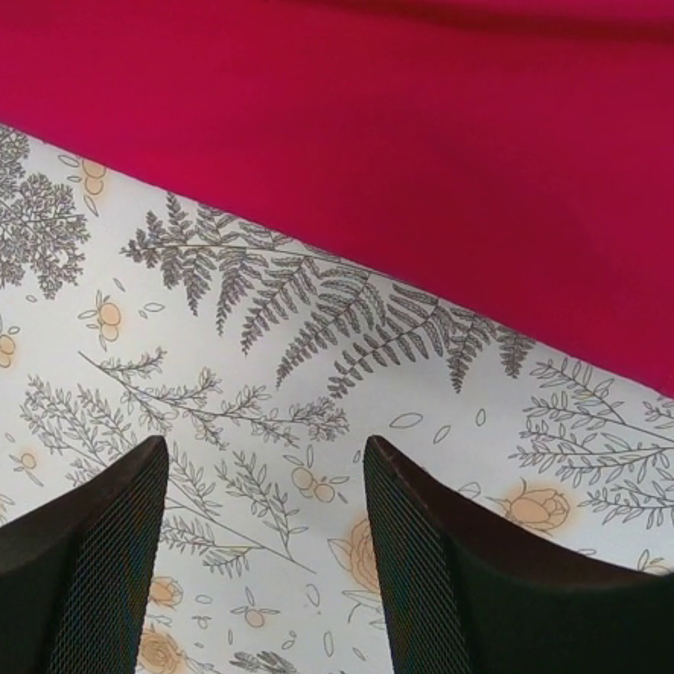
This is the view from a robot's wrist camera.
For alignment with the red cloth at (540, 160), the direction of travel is right.
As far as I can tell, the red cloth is 7.1in from the camera.
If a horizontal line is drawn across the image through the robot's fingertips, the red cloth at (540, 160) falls above it.
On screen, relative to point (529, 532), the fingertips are higher.
